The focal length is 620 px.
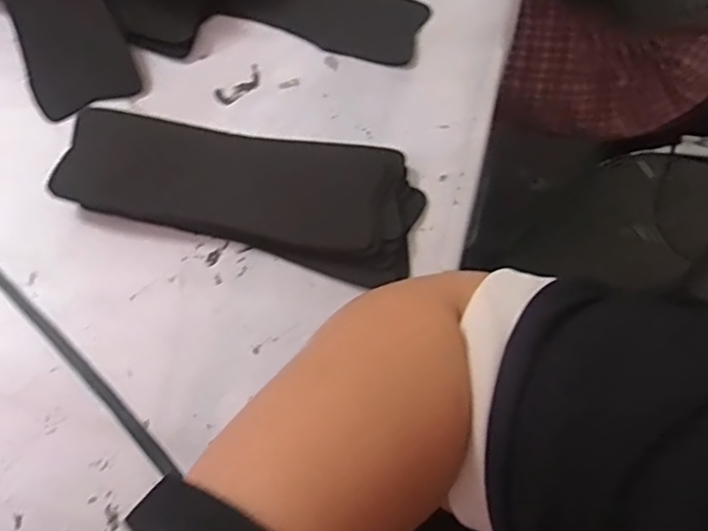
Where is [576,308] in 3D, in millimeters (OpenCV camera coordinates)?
(91, 18, 255)

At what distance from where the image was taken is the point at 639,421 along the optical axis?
0.757 ft

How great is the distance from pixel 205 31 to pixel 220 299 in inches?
8.30

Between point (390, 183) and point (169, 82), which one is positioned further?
point (169, 82)

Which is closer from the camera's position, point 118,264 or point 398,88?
point 118,264

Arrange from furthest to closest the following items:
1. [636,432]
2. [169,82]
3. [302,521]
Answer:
[169,82]
[636,432]
[302,521]

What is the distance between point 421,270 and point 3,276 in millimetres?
243

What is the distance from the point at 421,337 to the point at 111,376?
0.180 m

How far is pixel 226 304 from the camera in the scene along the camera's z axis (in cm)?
35.9

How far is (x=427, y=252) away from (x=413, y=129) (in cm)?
9.6

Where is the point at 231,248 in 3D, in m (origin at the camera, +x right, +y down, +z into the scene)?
(-0.074, -0.010, 0.374)

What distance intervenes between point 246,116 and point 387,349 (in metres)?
0.232

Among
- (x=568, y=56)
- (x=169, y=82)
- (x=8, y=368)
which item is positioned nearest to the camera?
(x=8, y=368)

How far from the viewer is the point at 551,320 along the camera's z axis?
25.5 centimetres

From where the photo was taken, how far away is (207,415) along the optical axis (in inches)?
12.89

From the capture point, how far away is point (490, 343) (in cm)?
25.2

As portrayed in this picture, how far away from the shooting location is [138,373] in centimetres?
33.8

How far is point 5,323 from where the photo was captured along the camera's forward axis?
346mm

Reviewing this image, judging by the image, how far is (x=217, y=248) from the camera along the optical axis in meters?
0.374

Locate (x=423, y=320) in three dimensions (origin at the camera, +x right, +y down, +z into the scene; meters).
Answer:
(0.030, 0.023, 0.264)

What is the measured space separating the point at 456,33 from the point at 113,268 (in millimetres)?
292

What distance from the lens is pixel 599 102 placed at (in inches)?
28.84

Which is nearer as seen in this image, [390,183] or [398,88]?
[390,183]
